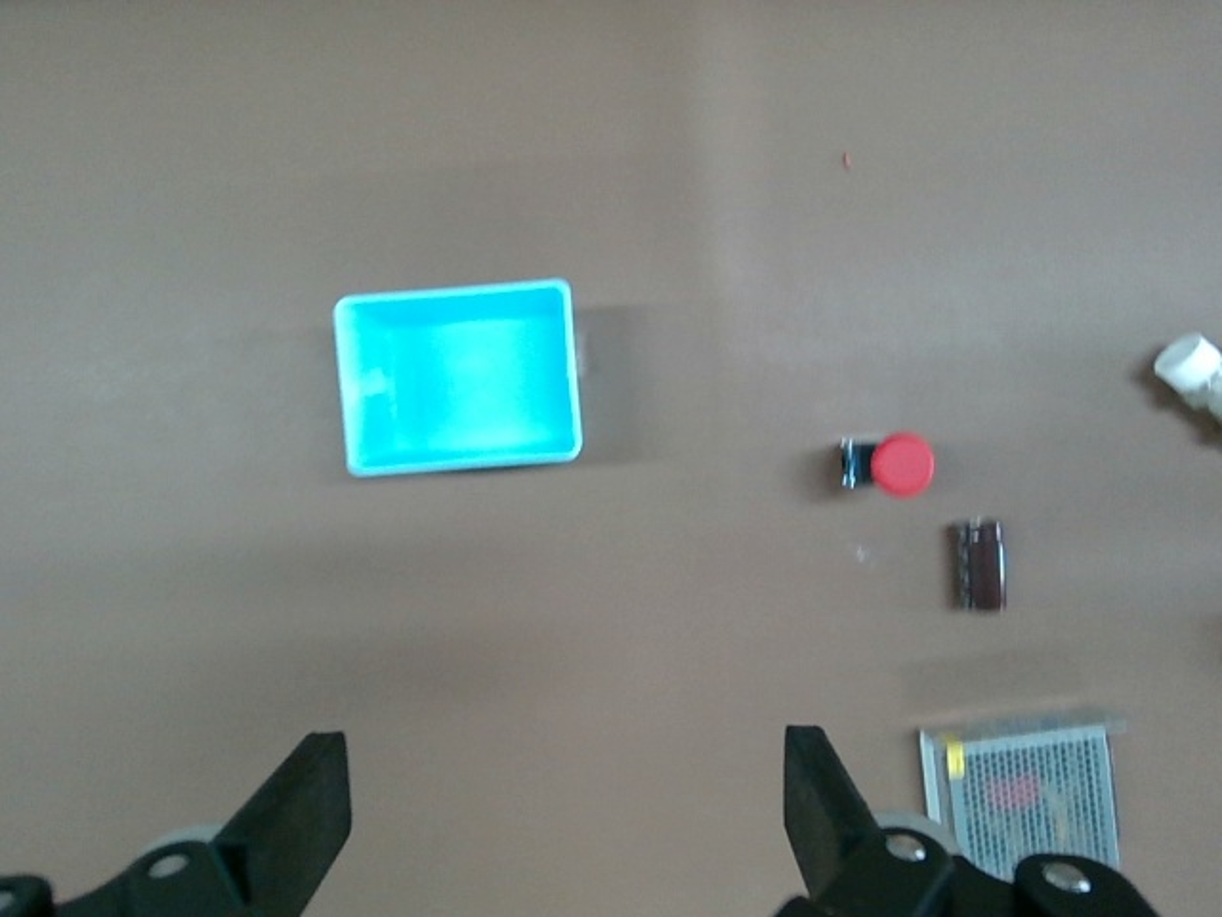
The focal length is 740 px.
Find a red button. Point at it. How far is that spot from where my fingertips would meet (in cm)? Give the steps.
Where the fingertips would meet: at (570, 746), depth ≈ 16.4 cm
Red button: at (902, 467), depth ≈ 45.9 cm
Ahead = object depth − fingertip depth = 45.9 − 16.4 = 29.5 cm
Right of the fingertips ≈ 18.8 cm
Down from the fingertips ≈ -6.2 cm
Distance = √(ahead² + right² + down²) = √(29.5² + 18.8² + (-6.2)²) = 35.5 cm
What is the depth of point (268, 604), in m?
0.54
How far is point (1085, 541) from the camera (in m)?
0.53
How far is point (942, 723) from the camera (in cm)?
54.2
